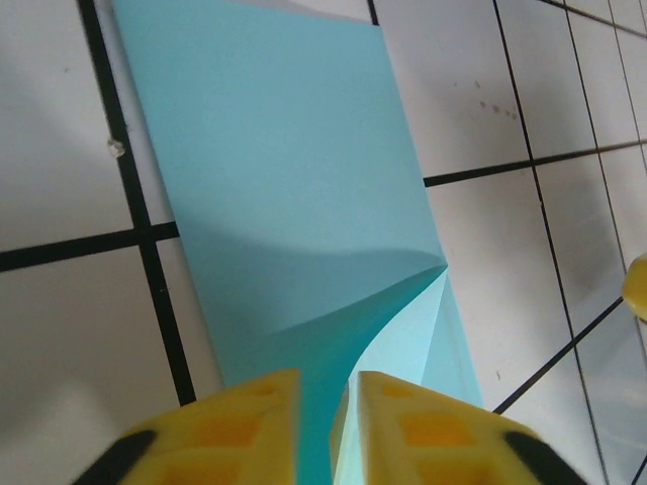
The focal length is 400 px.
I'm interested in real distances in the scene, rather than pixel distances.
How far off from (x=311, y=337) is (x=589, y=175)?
23.8cm

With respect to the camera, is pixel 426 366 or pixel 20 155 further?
pixel 426 366

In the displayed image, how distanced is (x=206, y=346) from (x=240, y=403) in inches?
1.12

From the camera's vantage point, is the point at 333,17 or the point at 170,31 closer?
the point at 170,31

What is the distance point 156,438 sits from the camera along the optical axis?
63mm

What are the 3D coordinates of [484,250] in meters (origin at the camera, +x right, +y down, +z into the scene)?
(0.072, 0.002, 0.176)

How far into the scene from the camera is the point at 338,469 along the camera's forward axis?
0.11m

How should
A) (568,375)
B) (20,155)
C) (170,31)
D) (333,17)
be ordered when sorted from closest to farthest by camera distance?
(20,155) < (170,31) < (333,17) < (568,375)

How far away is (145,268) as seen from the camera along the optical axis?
9.3 centimetres

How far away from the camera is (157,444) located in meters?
0.06

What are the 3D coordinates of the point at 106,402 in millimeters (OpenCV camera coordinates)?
(-46, 34, 85)

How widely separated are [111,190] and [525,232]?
185 mm

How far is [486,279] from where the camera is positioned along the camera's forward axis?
174 mm

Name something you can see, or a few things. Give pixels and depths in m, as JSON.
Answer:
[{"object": "paper", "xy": [294, 173], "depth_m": 0.121}]

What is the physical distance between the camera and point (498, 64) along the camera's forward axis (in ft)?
0.67

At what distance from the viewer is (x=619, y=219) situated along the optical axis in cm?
28.1

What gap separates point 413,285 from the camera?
146 mm

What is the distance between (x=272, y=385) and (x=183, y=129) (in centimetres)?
6.7
